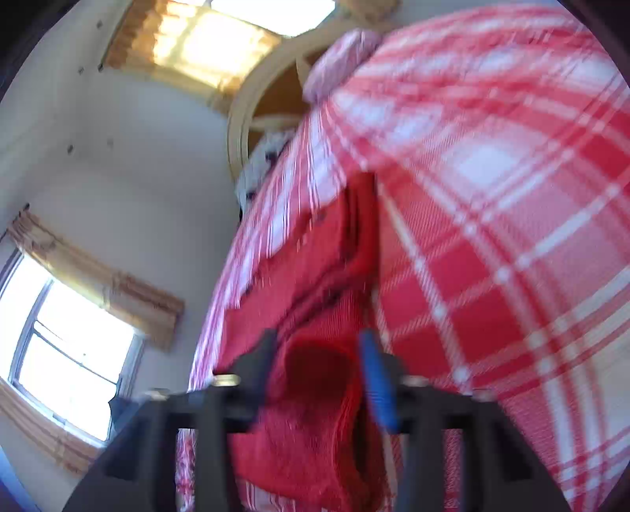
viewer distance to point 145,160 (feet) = 5.6
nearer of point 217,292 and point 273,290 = point 273,290
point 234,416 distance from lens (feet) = 0.2
